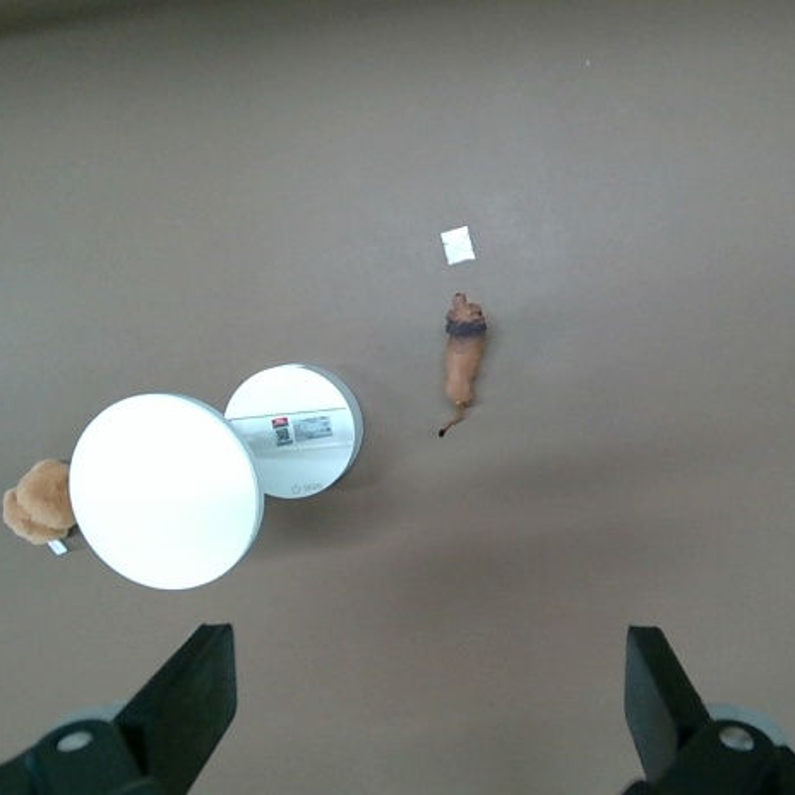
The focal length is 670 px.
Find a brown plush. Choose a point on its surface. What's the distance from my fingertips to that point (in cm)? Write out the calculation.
Where the fingertips would meet: pixel (433, 642), depth ≈ 16.4 cm
Brown plush: pixel (36, 508), depth ≈ 58.9 cm
Ahead = object depth - fingertip depth = 58.9 - 16.4 = 42.5 cm
Right of the fingertips ≈ -38.1 cm
Down from the fingertips ≈ 4.2 cm
Straight-line distance = √(ahead² + right² + down²) = √(42.5² + (-38.1)² + 4.2²) = 57.2 cm
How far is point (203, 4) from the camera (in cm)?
58.1
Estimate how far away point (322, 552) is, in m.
0.626
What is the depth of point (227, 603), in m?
0.633
